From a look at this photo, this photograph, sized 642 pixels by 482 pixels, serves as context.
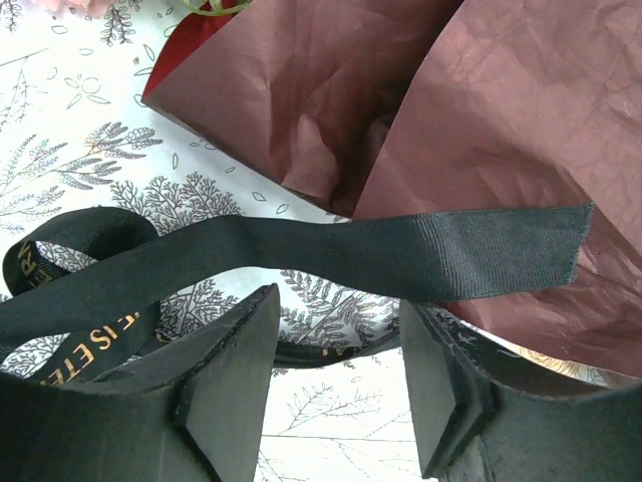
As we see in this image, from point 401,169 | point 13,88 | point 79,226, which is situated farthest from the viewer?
point 13,88

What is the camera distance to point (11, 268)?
181 mm

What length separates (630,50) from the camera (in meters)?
0.126

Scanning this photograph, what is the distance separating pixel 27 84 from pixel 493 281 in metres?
0.216

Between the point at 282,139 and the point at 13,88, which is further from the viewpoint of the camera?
the point at 13,88

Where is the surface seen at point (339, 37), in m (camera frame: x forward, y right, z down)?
(0.148, 0.007, -0.070)

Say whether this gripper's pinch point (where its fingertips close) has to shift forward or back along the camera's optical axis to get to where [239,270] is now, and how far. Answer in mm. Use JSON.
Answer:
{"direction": "forward", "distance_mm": 53}

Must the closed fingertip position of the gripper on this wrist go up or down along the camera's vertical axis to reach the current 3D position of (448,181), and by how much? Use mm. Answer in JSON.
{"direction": "up", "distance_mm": 38}

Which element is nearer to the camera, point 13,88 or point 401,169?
point 401,169

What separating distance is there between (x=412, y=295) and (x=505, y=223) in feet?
0.110

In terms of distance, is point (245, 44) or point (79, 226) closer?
point (245, 44)

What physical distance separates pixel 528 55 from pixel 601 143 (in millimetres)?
41

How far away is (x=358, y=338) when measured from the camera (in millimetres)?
203

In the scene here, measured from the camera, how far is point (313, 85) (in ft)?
0.502

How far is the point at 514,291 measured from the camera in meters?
0.122

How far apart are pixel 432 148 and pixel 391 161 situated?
0.015 meters

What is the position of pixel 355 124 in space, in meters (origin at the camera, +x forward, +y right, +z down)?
(0.169, 0.014, -0.046)

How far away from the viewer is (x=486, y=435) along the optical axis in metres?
0.058

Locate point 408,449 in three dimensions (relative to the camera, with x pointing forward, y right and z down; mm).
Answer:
(201, 42, 99)

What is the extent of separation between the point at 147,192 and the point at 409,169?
13.3 centimetres

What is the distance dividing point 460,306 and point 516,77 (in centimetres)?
7.1

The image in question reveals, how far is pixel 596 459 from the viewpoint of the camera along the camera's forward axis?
0.038 m

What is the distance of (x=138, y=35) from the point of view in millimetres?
206

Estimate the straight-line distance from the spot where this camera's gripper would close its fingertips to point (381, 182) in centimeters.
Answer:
4.9

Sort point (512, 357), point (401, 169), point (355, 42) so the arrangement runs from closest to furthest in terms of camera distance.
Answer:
point (512, 357) < point (401, 169) < point (355, 42)

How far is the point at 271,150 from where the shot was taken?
15.1 cm

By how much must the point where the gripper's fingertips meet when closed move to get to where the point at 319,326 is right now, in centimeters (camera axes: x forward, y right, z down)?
(5.4, -0.6, 2.0)
